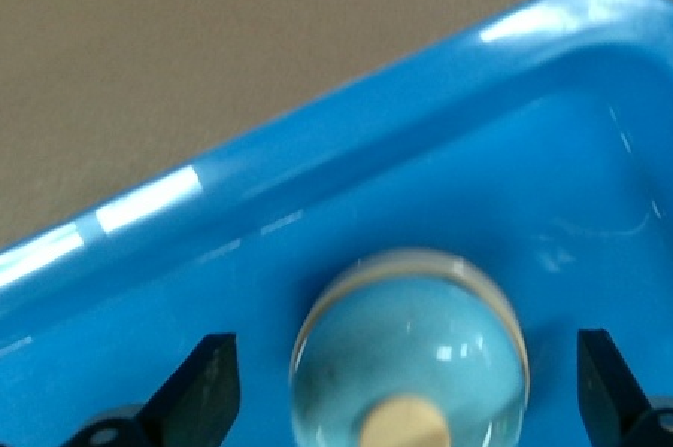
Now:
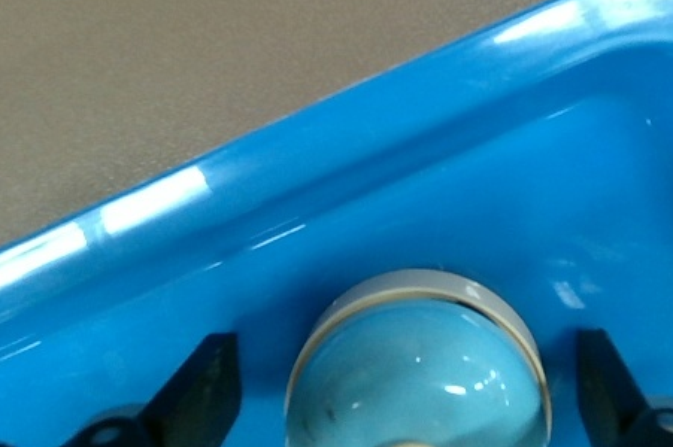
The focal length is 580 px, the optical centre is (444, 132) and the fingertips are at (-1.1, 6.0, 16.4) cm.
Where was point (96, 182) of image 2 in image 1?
[112, 176]
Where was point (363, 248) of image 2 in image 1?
[357, 231]
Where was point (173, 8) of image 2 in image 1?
[180, 16]
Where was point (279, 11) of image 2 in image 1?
[278, 18]
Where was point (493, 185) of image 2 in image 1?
[475, 171]
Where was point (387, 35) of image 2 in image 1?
[376, 38]
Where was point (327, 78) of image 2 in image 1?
[322, 77]
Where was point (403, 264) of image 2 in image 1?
[395, 242]
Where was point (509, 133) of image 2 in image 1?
[490, 123]
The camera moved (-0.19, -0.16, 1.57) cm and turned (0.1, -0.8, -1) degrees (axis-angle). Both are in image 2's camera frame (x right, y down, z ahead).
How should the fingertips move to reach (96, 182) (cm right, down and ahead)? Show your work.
Match in image 1: (112, 176)
Lens distortion: small
With the camera's turn undone = (112, 176) rotated by (-0.1, 0.8, 1) degrees = (122, 171)
Shift in x = 122 - 96 = 26 px
Pixels from centre = 122 - 444 = -322 px
Depth = (focal length * move right - pixels from centre * move ahead) / shift = (580 * (-0.19) - (-322) * 1.57) / 26 = (-110.2 - (-505.54)) / 26 = 395.34 / 26 = 15.2 cm
Right of the camera = (x - centre x) * depth / focal length = (96 - 444) * 15.2 / 580 = -9.1 cm
Down from the camera = (y - centre y) * depth / focal length = (182 - 132) * 15.2 / 580 = 1.3 cm
Offset = (right, down, depth) - fingertips = (-9.1, 1.3, 15.2) - (-1.1, 6.0, 16.4) = (-8.0, -4.7, -1.2) cm
Between the fingers? no
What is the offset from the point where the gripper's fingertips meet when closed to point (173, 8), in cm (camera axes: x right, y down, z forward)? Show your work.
Match in image 1: (180, 16)
Lens distortion: small
With the camera's turn undone = (180, 16) rotated by (-0.1, 0.8, 1) degrees = (192, 13)
Shift in x = 192 - 173 = 19 px
Pixels from centre = 192 - 444 = -252 px
Depth = (focal length * move right - pixels from centre * move ahead) / shift = (580 * (-0.19) - (-252) * 1.57) / 19 = (-110.2 - (-395.64)) / 19 = 285.44 / 19 = 15.0 cm
Right of the camera = (x - centre x) * depth / focal length = (173 - 444) * 15.0 / 580 = -7.0 cm
Down from the camera = (y - centre y) * depth / focal length = (8 - 132) * 15.0 / 580 = -3.2 cm
Offset = (right, down, depth) - fingertips = (-7.0, -3.2, 15.0) - (-1.1, 6.0, 16.4) = (-5.9, -9.2, -1.4) cm
Between the fingers? no
